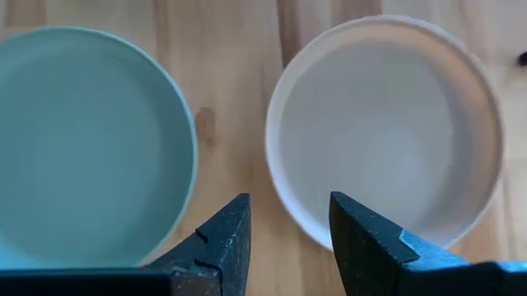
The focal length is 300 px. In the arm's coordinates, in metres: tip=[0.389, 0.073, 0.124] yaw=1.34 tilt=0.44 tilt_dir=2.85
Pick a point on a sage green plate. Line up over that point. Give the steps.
Sage green plate: at (78, 152)
Where the gripper would land: (274, 191)
Gap right in the image: about -0.149 m
Gap up in the image: about 0.029 m
Image right, in the arm's axes = (cos(yaw), sin(yaw)) = (cos(1.34), sin(1.34)) = (0.229, 0.973)
Image up, in the arm's axes = (-sin(yaw), cos(yaw)) = (-0.973, 0.229)
Move = gap right * image right + gap up * image up = -0.149 * (0.229, 0.973) + 0.029 * (-0.973, 0.229) = (-0.062, -0.138) m
Goal = tip + move = (0.389, 0.073) + (-0.062, -0.138) = (0.327, -0.065) m
Distance to move = sqrt((-0.062)^2 + (-0.138)^2) = 0.151 m
Lined up before the move (within 0.02 m)? 0.151 >= 0.02, so no
